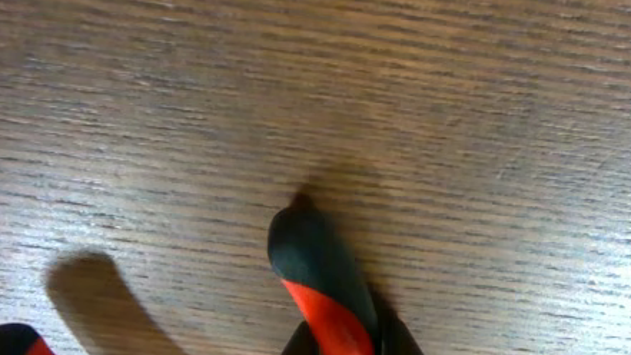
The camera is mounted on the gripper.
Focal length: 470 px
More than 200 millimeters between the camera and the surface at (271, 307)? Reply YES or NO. NO
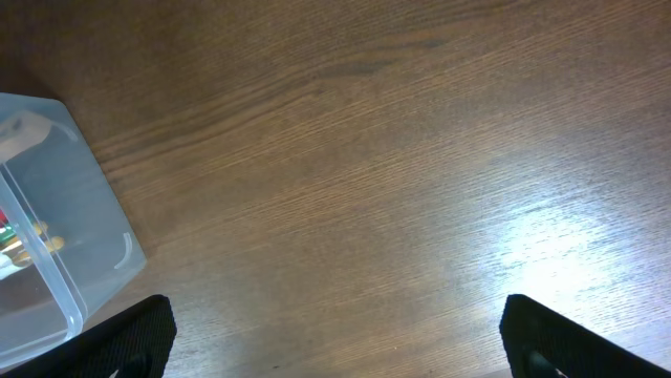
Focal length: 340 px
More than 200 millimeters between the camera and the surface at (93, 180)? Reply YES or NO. YES
